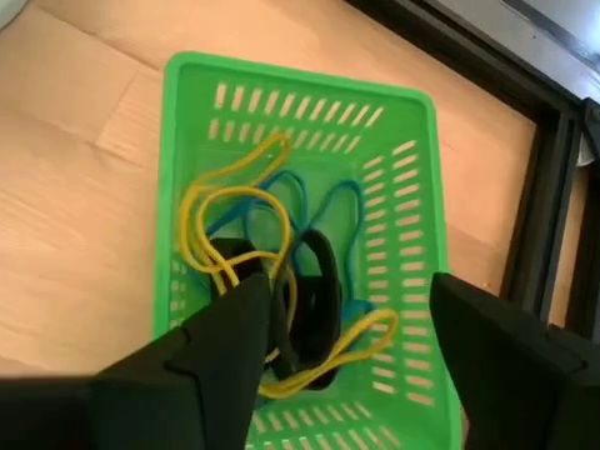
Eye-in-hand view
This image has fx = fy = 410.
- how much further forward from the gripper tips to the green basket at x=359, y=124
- 10.1 cm
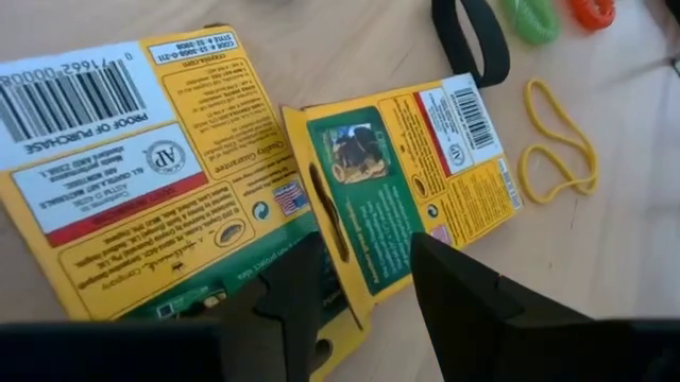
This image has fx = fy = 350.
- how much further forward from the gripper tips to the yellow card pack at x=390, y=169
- 2.6 cm
